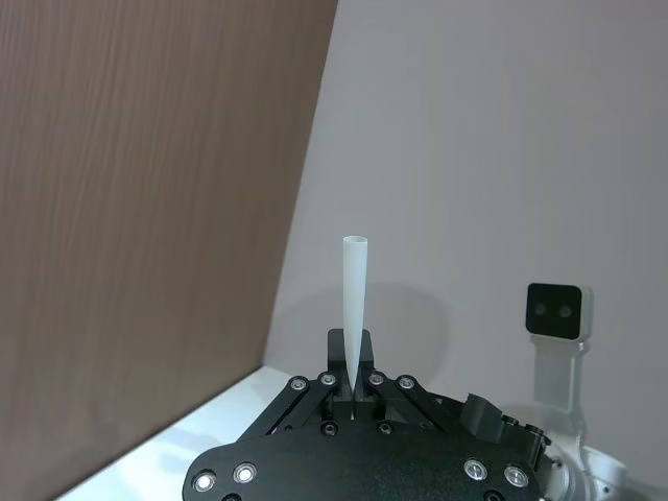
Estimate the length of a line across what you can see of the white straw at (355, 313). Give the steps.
Actual size ~ 5.6 cm
Endpoints: (355, 236), (355, 382)
Size in the image = 382 - 236 = 146 px
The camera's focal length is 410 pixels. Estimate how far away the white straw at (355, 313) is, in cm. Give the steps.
Distance from the camera = focal length * actual size / size in the image = 410 * 5.6 / 146 = 15.7 cm
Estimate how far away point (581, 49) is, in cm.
61.6
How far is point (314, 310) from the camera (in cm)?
80.2
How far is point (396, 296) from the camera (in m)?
0.748
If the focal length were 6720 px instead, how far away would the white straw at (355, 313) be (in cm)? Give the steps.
Distance from the camera = focal length * actual size / size in the image = 6720 * 5.6 / 146 = 257.8 cm
